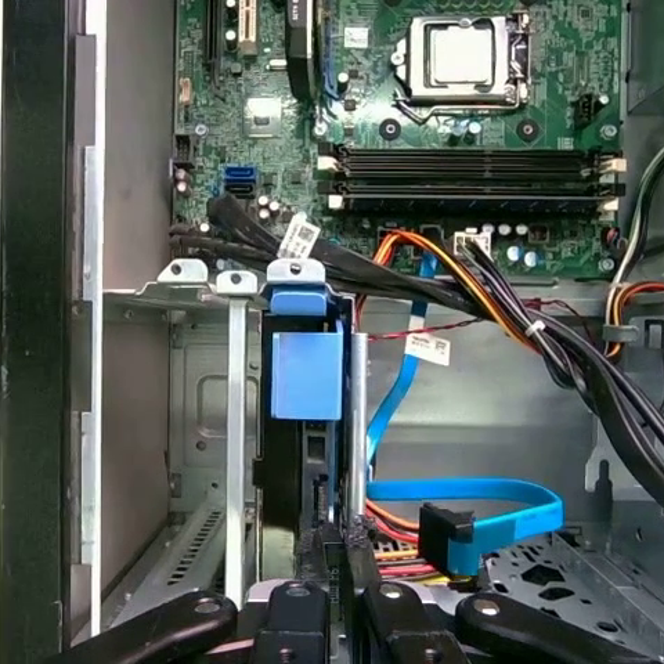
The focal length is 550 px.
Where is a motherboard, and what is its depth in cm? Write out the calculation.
Position in the image: (461, 121)
Edges: (174, 139), (621, 139)
Size in the image = 621 - 174 = 447 px
True size ~ 24.2 cm
Distance from the camera = focal length * true size / size in the image = 550 * 24.2 / 447 = 29.8 cm
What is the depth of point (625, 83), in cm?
30.1
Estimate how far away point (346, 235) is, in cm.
29.9
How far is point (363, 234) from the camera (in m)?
0.30
